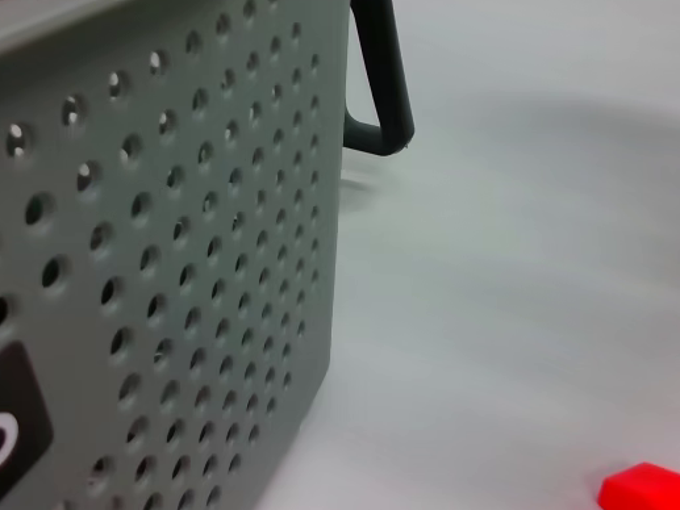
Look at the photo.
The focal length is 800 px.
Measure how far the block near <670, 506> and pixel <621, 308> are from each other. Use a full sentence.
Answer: The real-world distance between the block near <670, 506> and pixel <621, 308> is approximately 108 millimeters.
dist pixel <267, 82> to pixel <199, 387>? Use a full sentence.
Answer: Taking depth into account, pixel <267, 82> and pixel <199, 387> are 63 millimeters apart.
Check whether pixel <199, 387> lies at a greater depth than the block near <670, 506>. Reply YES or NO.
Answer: NO
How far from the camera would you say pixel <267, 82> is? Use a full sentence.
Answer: From the viewpoint of this photo, pixel <267, 82> is 161 millimeters away.
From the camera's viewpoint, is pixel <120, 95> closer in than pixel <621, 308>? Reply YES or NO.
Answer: YES
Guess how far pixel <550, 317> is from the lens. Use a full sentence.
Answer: Relative to the camera, pixel <550, 317> sits at a depth of 303 millimeters.
